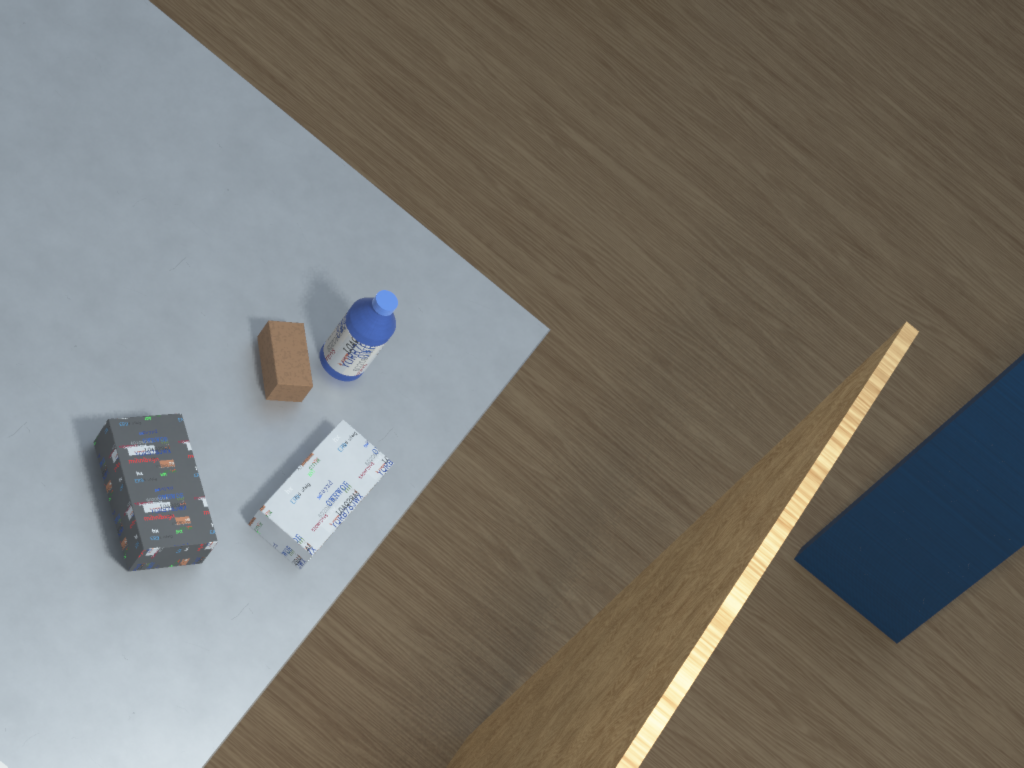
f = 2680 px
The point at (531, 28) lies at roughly 5.2 m from the camera.
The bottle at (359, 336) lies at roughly 3.4 m from the camera.
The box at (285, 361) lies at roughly 3.4 m from the camera.
